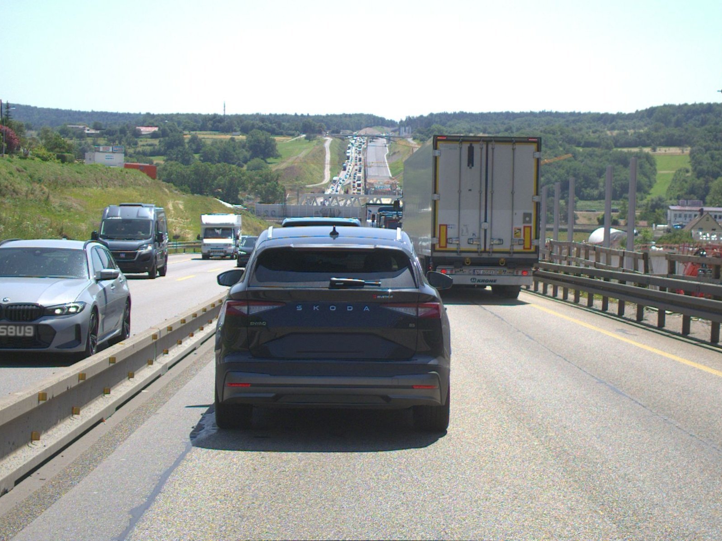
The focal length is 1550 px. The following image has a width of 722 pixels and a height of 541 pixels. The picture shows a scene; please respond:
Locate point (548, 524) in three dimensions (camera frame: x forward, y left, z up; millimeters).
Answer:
(8399, -1019, -1372)

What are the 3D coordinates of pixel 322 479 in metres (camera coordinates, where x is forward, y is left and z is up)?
(9.80, 0.24, -1.32)

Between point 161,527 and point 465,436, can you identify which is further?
point 465,436

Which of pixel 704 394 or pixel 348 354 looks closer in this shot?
pixel 348 354

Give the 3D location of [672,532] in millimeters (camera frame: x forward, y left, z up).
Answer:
(8225, -1656, -1382)

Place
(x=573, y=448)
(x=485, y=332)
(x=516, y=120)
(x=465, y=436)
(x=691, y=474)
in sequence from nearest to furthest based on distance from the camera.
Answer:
(x=691, y=474), (x=573, y=448), (x=465, y=436), (x=485, y=332), (x=516, y=120)

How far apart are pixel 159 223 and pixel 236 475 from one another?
44500 millimetres

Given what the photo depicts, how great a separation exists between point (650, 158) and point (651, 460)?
44808mm

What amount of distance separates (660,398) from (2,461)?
26.1 feet

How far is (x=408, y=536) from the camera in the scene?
8.02 metres

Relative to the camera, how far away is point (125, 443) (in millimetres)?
11528

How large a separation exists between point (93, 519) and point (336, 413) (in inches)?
118

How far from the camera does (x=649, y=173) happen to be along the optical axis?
54.8 metres

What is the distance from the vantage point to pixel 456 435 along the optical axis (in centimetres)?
1152

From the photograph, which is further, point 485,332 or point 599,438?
point 485,332

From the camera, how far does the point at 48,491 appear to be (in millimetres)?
9244

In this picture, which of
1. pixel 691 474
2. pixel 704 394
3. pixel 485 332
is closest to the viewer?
pixel 691 474

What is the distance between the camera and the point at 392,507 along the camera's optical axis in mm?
8837

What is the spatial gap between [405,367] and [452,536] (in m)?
3.11

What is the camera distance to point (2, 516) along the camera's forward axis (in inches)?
332

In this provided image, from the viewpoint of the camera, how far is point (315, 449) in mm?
11192

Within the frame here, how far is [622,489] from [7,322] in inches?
419

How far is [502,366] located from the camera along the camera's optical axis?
18818mm
